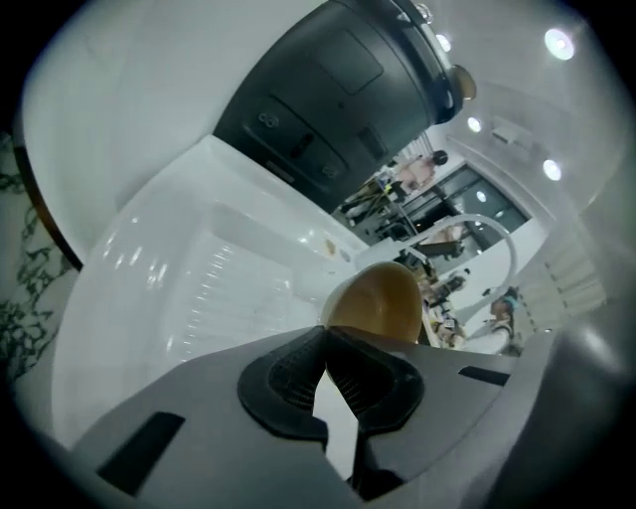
Is the surface at (335,224) less than 22 centimetres away from where the picture was taken? Return a boolean.
Answer:
False
Is the surface at (430,316) less than 200 centimetres away from where the picture was taken? Return a boolean.
Answer:
True
Is the surface at (238,191) less than 30 centimetres away from where the picture was taken? Return a boolean.
Answer:
True
Is the surface at (203,241) less than 8 centimetres away from where the picture was taken? Return a boolean.
Answer:
False
